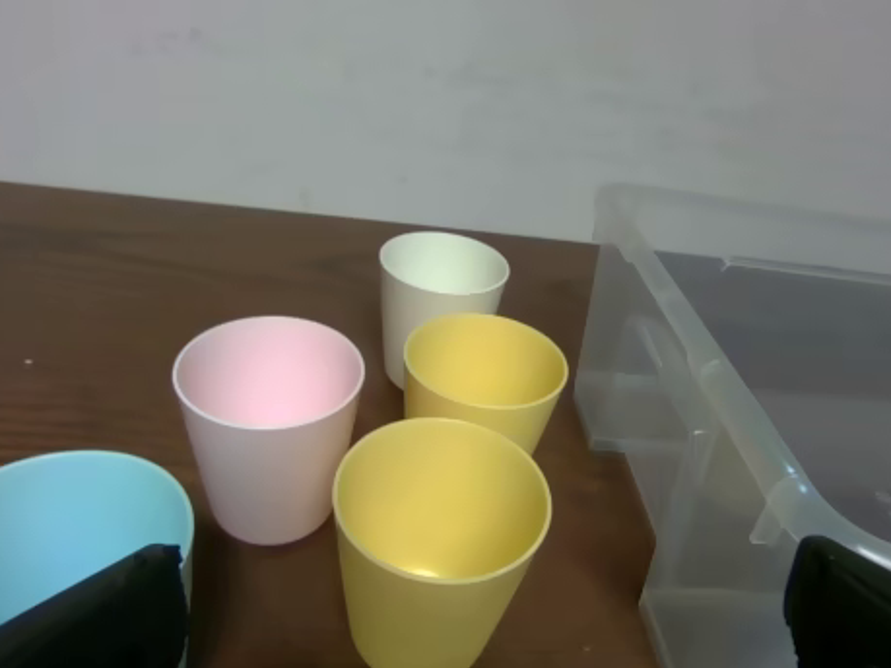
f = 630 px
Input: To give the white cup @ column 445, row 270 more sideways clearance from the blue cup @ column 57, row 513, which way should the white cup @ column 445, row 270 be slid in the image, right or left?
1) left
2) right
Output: 2) right
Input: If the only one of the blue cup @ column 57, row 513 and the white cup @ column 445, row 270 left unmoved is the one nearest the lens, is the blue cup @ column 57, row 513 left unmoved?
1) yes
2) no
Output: 1) yes
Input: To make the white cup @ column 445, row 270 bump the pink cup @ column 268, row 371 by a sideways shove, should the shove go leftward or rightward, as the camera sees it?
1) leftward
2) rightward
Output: 1) leftward
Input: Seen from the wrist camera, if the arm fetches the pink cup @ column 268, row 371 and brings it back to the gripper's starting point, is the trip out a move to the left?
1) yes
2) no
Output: 1) yes
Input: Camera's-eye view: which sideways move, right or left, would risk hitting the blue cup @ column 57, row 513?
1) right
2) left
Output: 2) left
